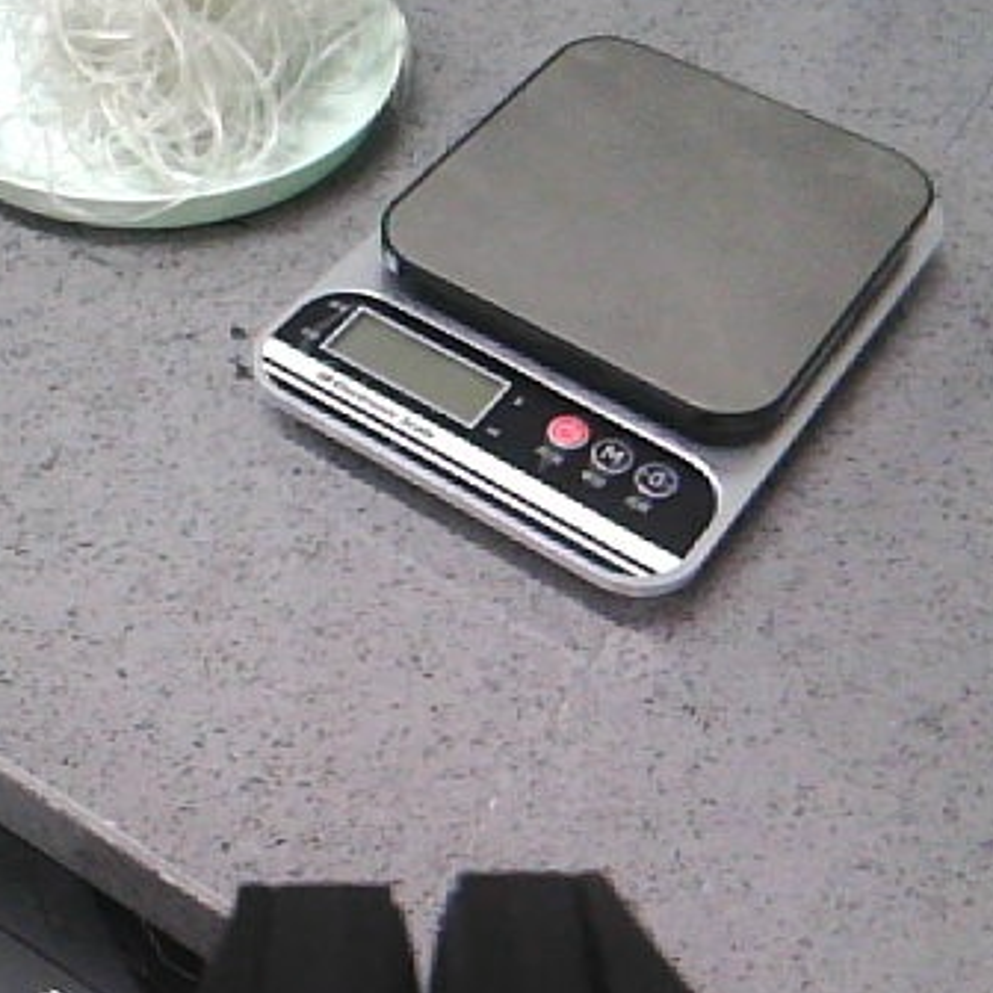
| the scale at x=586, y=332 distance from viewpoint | 0.42 metres |
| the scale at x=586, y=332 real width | 0.14 metres |
